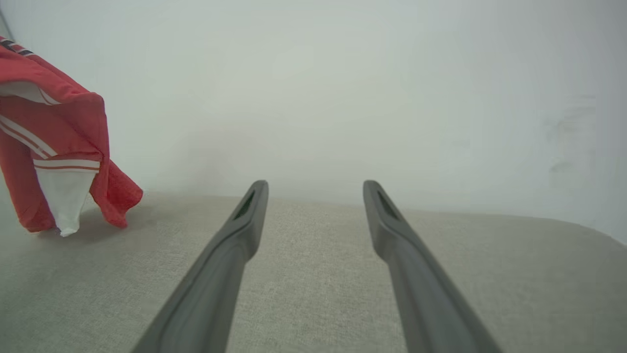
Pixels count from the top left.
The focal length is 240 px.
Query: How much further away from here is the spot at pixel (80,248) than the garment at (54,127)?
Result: about 0.080 metres
